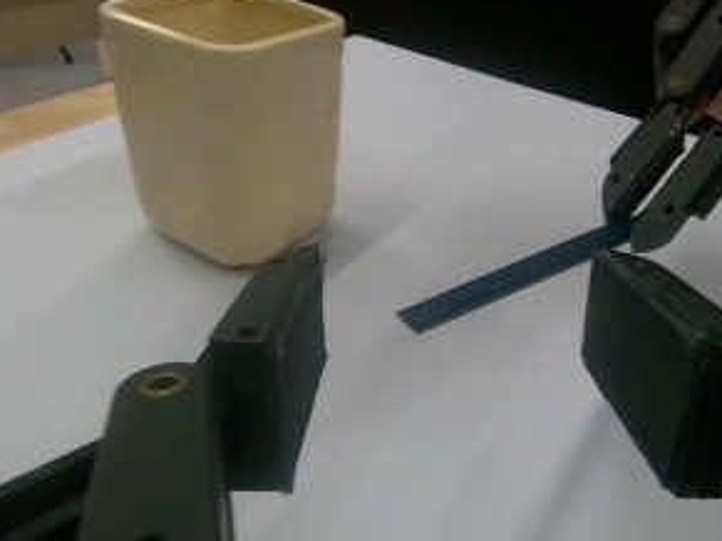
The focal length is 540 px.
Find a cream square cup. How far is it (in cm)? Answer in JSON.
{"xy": [224, 53], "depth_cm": 19.8}
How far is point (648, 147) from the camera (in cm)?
16.4
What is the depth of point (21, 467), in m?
0.180
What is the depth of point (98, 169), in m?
0.325
